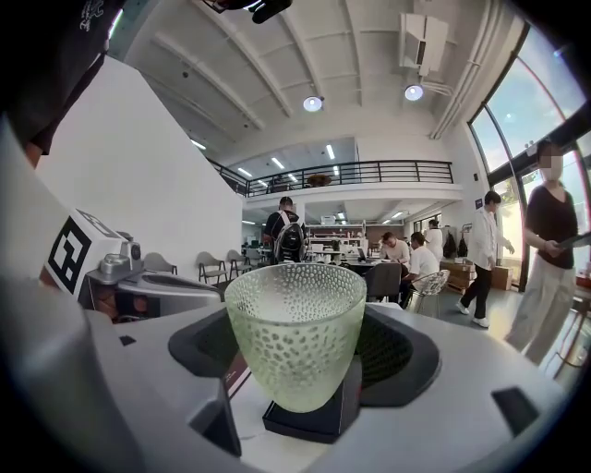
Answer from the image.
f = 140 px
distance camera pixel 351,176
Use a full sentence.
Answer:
The camera is separated from pixel 351,176 by 4.10 m.
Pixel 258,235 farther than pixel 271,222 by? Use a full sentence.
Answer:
The distance from the camera to pixel 258,235 exceeds that to pixel 271,222 by 5.73 m.
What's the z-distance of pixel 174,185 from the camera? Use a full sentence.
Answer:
The picture puts pixel 174,185 at a depth of 1.68 m.
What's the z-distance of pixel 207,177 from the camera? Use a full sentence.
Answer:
Along the camera's viewing axis, pixel 207,177 is 2.27 m out.
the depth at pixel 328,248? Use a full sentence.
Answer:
Pixel 328,248 appears at a camera distance of 4.20 m.
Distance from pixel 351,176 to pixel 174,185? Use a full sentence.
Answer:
The estimated distance from pixel 351,176 to pixel 174,185 is 4.49 m.
